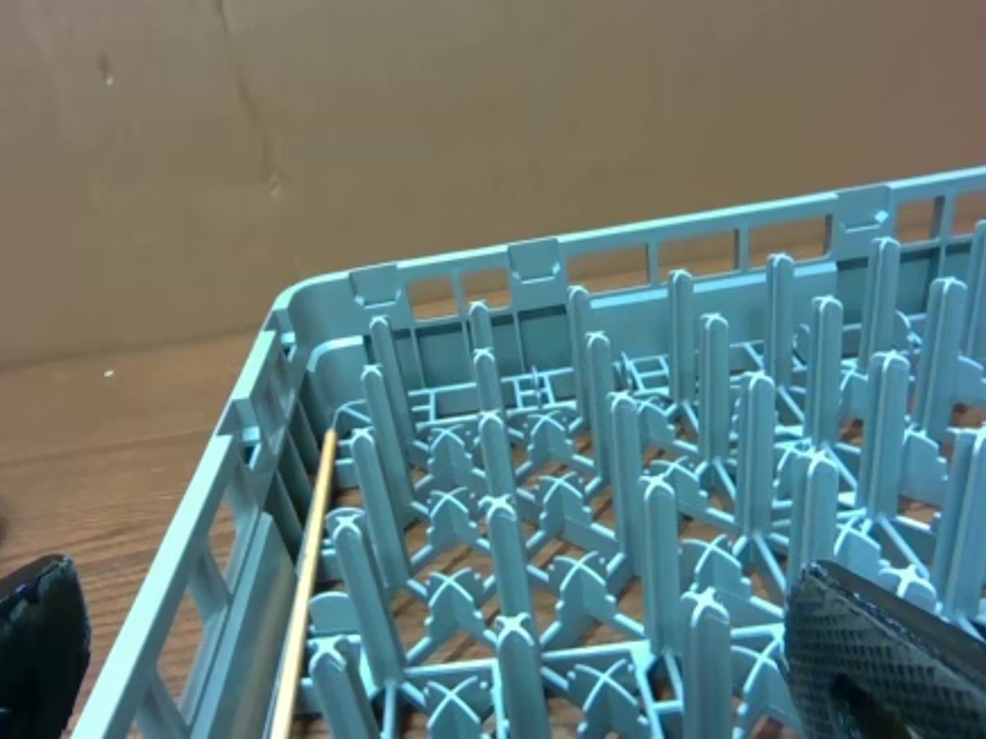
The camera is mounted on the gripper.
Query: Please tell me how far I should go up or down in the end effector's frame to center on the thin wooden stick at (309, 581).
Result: 0.16m down.
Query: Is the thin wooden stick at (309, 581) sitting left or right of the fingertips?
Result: Left.
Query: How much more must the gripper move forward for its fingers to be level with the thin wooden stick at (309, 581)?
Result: 0.18m.
